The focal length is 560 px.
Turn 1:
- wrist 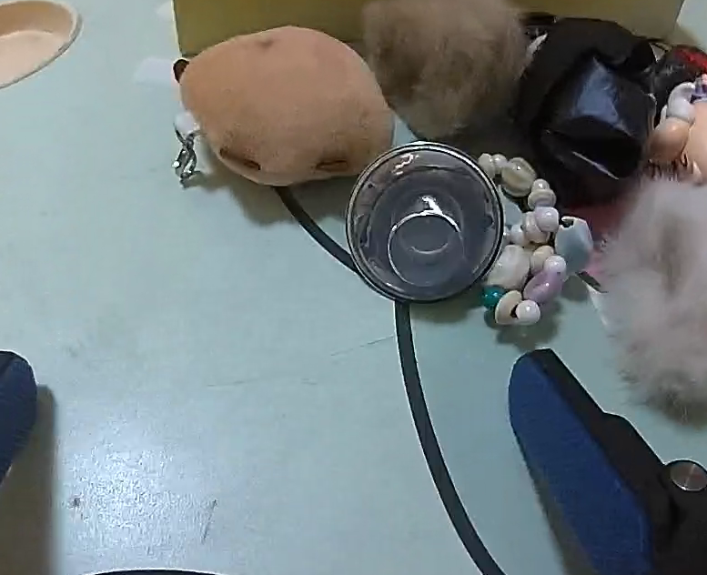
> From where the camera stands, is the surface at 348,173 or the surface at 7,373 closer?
The surface at 7,373, I think.
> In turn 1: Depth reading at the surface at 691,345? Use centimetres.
That's 10.6 cm.
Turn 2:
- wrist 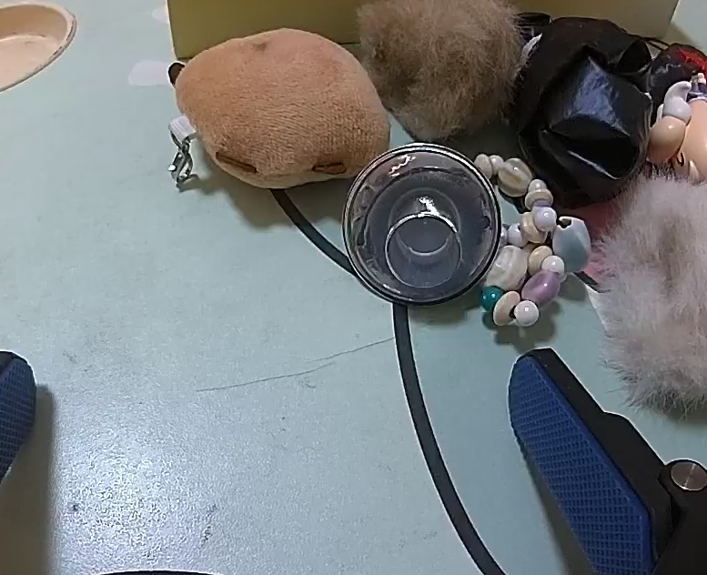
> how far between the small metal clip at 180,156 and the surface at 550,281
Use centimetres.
Around 10.3 cm, point to point.
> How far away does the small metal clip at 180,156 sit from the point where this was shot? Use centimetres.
I'd say 14.9 cm.
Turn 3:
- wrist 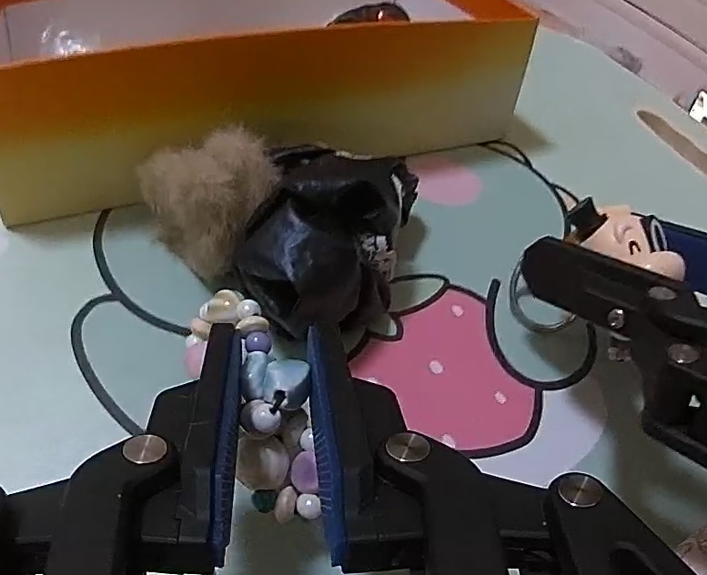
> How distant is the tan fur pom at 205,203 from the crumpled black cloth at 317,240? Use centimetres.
~3.7 cm
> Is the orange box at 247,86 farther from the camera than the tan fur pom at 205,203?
Yes.
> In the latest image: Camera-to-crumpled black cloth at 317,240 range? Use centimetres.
I'd estimate 14.0 cm.
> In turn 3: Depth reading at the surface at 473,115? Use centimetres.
I'd say 24.4 cm.
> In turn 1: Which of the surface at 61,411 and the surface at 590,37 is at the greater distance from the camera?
It would be the surface at 590,37.
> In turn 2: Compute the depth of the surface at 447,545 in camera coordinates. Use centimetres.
10.0 cm or so.
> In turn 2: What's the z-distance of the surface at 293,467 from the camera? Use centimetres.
10.7 cm.
